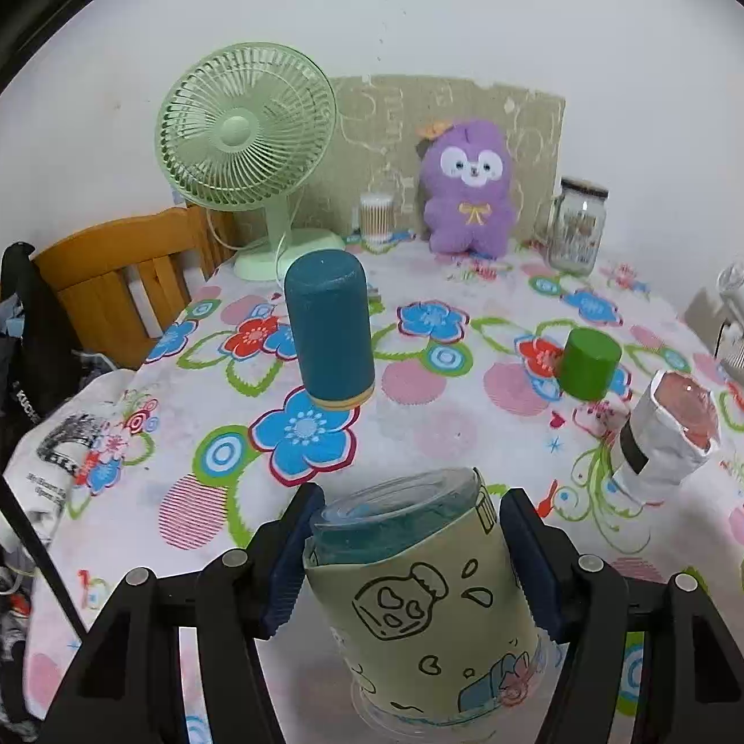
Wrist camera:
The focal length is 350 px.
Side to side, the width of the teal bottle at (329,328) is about 5 centimeters.
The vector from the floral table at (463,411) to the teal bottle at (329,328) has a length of 12 centimeters.
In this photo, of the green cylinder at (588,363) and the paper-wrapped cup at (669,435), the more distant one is the green cylinder.
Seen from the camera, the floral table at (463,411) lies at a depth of 27 centimeters.
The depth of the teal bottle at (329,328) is 21 centimeters.
